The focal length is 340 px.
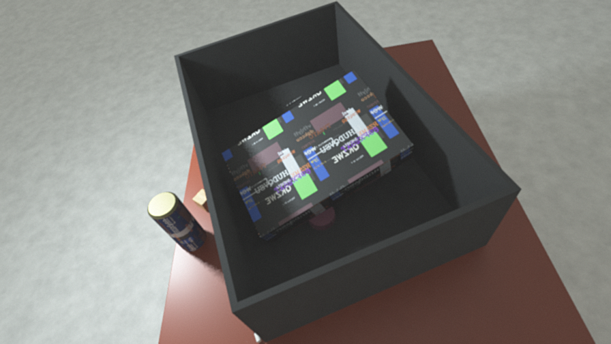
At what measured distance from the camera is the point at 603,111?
1.51 meters

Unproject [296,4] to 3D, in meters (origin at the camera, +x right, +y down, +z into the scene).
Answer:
(-0.062, -1.212, 2.478)

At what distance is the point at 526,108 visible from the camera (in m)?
1.58

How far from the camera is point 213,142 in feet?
2.57

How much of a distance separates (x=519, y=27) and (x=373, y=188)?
187.3cm

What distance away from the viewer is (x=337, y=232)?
63.3 cm

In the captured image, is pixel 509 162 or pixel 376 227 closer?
pixel 376 227

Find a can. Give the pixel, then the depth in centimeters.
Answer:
(176,221), 57.4 centimeters

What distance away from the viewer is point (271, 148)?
25.31 inches

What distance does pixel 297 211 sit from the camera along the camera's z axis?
1.925 ft

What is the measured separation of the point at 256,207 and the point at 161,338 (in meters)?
0.27

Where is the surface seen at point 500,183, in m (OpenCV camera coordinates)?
(0.268, 0.015, 0.470)

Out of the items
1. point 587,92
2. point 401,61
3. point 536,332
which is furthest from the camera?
point 587,92

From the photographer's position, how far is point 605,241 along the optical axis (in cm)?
117.4

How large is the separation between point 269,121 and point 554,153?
1.26 m

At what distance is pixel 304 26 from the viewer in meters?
0.82

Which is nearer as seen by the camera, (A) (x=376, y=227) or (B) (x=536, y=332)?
(B) (x=536, y=332)

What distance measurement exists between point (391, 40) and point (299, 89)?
1.39m

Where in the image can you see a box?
[316, 156]
